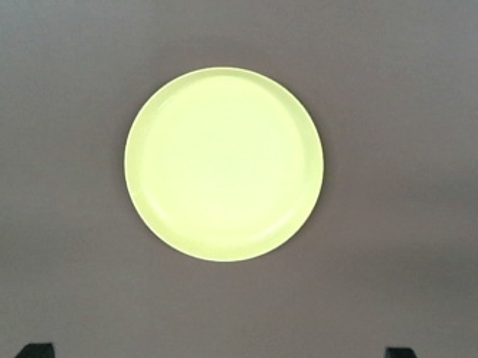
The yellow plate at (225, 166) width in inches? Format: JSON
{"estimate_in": 7.3}
